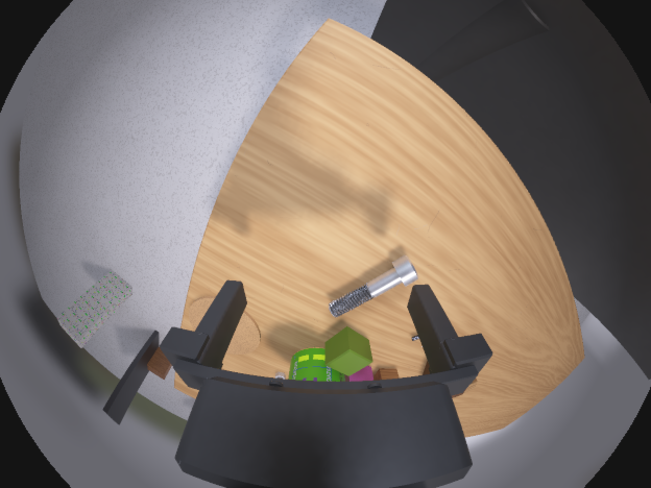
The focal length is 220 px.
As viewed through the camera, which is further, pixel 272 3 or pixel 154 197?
pixel 154 197

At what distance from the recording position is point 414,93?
0.134m

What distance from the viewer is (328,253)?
18.9 cm

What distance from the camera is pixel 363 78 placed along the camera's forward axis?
131mm

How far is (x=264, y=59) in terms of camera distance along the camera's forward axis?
29.01 inches

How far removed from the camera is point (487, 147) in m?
0.147

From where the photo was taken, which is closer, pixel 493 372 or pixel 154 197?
pixel 493 372

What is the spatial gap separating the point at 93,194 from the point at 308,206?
193.1 centimetres

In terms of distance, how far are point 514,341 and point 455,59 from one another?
0.512m

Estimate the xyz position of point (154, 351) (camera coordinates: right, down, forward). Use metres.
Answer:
(-1.615, 1.016, 1.457)

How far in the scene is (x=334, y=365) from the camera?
20.0 centimetres

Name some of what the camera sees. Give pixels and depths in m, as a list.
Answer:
- bolt (376, 287): 0.181 m
- coaster (243, 334): 0.226 m
- block (347, 351): 0.192 m

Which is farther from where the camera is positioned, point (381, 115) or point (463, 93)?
point (463, 93)

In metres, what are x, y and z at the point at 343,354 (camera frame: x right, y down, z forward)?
(0.017, 0.106, 0.193)

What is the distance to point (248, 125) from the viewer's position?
0.869 meters

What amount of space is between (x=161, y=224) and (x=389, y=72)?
1.391 m

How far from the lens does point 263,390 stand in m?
0.058

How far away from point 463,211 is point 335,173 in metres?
0.121
